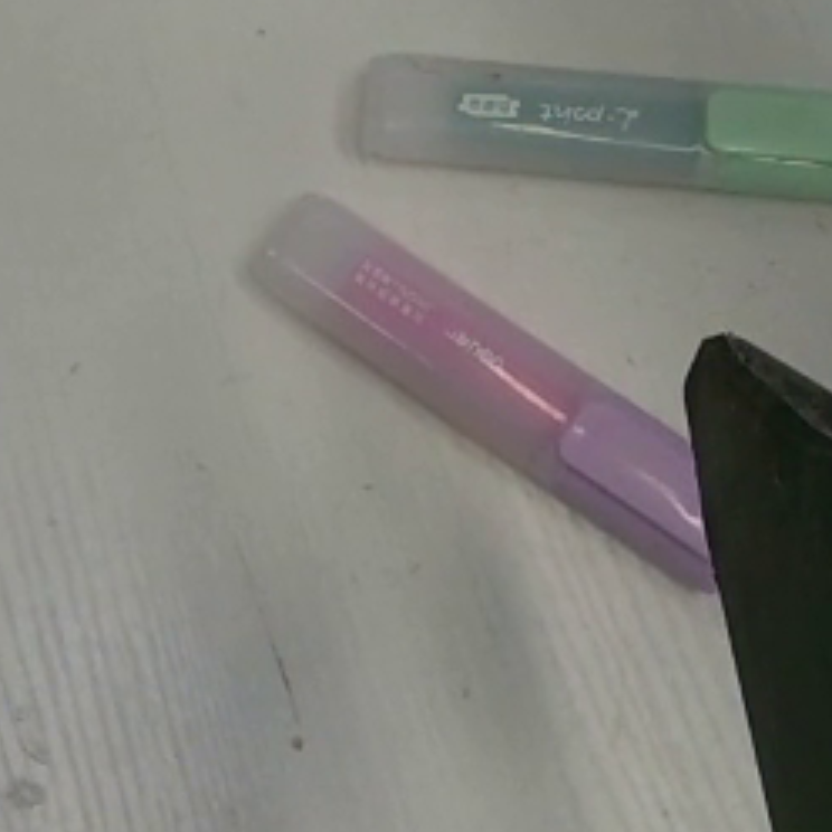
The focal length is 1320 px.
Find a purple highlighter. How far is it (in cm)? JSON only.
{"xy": [464, 360], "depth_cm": 26.8}
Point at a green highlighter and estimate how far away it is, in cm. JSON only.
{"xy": [457, 115], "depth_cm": 28.2}
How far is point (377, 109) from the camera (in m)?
0.285
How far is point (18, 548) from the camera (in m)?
0.272
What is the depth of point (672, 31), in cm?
30.0
